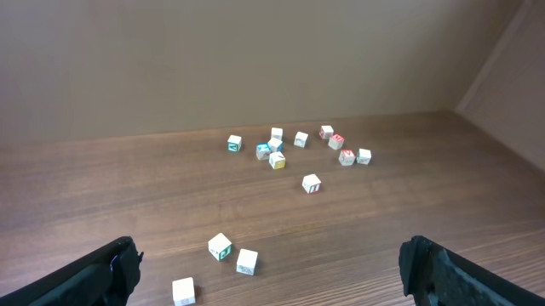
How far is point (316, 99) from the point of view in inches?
32.98

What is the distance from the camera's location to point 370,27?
0.730 meters

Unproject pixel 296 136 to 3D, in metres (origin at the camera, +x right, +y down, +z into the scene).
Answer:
(0.066, -0.048, 0.765)

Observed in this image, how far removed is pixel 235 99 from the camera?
2.486ft

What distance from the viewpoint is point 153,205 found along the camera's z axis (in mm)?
575

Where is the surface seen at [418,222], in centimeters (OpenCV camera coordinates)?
(32.4, 15.2, 61.0)

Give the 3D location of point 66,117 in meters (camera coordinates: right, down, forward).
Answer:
(-0.496, -0.087, 0.659)

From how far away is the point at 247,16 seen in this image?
2.055 ft

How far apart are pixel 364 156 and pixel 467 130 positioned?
1.585 feet

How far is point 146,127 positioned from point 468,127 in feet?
3.432

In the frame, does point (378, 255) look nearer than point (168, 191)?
Yes

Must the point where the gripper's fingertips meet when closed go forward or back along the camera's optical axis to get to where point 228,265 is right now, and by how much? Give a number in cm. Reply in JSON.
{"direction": "forward", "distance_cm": 39.7}

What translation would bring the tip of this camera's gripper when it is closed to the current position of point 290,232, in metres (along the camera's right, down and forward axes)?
(0.037, 0.126, 0.464)

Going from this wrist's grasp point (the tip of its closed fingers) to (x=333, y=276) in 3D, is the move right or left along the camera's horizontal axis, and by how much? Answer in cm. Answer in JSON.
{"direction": "right", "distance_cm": 11.0}

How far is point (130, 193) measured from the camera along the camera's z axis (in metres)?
0.593

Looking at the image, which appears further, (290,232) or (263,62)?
(263,62)

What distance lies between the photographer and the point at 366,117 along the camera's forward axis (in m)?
0.930

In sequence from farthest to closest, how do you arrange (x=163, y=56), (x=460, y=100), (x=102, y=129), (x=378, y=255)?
(x=460, y=100) > (x=102, y=129) > (x=163, y=56) > (x=378, y=255)

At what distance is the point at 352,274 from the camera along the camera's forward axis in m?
0.503

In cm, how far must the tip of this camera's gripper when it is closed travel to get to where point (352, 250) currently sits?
49.6

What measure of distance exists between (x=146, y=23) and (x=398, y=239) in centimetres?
69.7

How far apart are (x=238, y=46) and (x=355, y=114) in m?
0.457

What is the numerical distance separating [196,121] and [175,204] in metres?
0.270

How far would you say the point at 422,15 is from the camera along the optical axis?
751 mm

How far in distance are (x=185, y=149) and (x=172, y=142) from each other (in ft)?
0.151

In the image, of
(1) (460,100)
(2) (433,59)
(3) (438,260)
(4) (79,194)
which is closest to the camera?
(3) (438,260)

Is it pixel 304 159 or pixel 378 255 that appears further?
pixel 304 159
